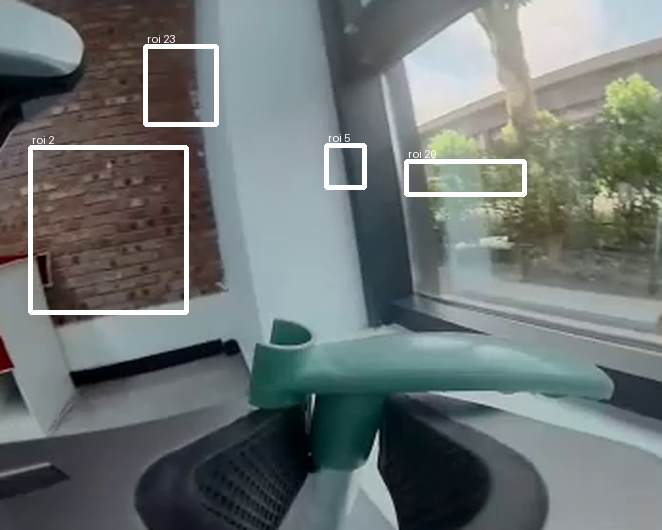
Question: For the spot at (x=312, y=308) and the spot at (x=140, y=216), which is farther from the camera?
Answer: the spot at (x=140, y=216)

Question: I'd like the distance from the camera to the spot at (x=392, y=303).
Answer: 66.6 centimeters

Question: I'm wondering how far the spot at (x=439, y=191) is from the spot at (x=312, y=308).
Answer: 38.4 centimeters

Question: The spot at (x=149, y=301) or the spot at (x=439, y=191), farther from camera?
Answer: the spot at (x=149, y=301)

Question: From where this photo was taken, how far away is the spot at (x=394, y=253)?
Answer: 66.9 centimeters

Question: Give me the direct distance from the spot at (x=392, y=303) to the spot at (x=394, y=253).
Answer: 12.2 centimeters

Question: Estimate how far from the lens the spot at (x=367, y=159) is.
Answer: 61.4 centimeters

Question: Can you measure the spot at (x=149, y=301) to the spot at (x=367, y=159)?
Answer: 142.6 centimeters

